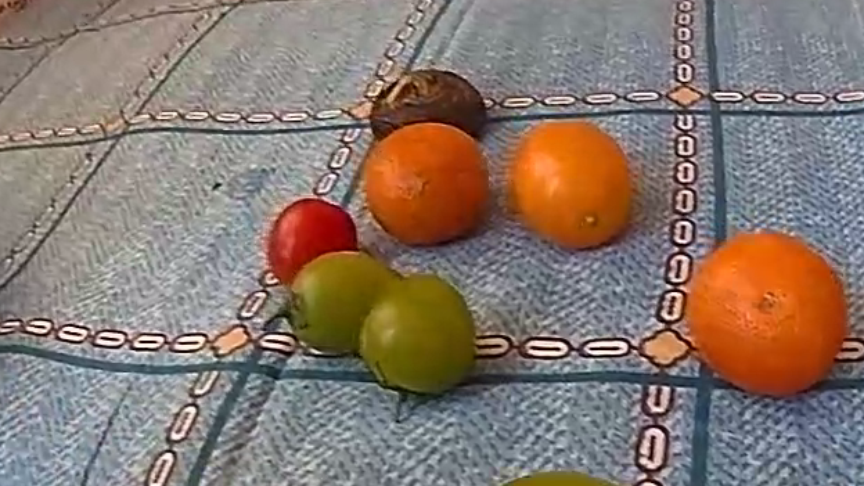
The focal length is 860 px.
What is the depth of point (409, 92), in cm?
29.1
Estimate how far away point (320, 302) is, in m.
0.221
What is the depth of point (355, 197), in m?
0.289
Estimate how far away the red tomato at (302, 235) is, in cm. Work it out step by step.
Actual size ≈ 2.8 cm
Opposite edges: (265, 255), (348, 213)
Size in the image = √((348 − 265)² + (255 − 213)²) = 93 px
Distance = focal length × actual size ÷ size in the image = 860 × 2.8 ÷ 93 = 25.9 cm
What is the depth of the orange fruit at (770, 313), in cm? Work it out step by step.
Actual size ≈ 3.8 cm
Opposite edges: (691, 283), (841, 341)
Size in the image = √((841 − 691)² + (341 − 283)²) = 161 px
Distance = focal length × actual size ÷ size in the image = 860 × 3.8 ÷ 161 = 20.3 cm
